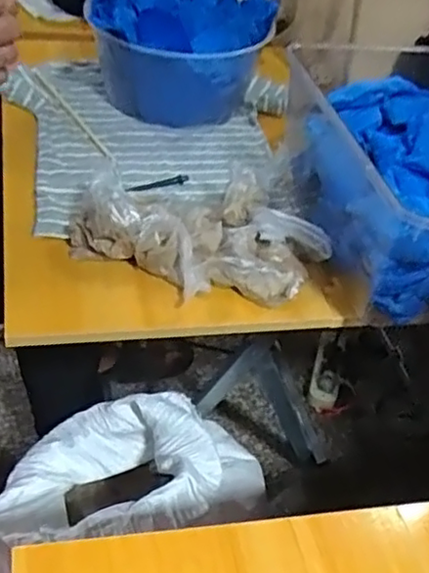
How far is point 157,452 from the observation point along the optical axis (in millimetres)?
782

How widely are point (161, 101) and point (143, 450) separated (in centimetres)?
48.7

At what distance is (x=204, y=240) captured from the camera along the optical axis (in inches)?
24.93

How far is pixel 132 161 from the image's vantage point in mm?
825

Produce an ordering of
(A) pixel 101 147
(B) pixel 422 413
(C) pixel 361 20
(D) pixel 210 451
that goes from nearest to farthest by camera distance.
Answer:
1. (D) pixel 210 451
2. (A) pixel 101 147
3. (C) pixel 361 20
4. (B) pixel 422 413

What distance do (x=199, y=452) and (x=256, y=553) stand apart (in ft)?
1.028

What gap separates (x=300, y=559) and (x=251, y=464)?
404mm

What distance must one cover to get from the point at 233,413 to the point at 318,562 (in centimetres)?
77.8

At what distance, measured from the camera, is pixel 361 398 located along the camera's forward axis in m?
1.346

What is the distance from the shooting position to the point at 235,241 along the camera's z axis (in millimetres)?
634

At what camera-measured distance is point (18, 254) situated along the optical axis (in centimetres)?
64.0

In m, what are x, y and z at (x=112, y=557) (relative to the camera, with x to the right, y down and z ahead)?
(-0.075, 0.200, 0.443)

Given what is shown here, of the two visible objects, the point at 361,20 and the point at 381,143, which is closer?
the point at 381,143

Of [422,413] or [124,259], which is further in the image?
[422,413]

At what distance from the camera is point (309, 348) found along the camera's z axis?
1.373 m

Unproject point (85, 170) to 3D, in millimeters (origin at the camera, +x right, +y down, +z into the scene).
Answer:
(-155, -134, 782)

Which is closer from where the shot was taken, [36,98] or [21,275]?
[21,275]

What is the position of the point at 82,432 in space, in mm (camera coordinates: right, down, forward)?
(-177, 197, 826)

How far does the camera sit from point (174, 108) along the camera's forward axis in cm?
93.2

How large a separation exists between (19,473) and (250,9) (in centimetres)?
78.0

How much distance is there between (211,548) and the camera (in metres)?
0.457

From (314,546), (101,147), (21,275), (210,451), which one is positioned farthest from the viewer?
(101,147)

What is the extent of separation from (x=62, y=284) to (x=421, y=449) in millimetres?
978
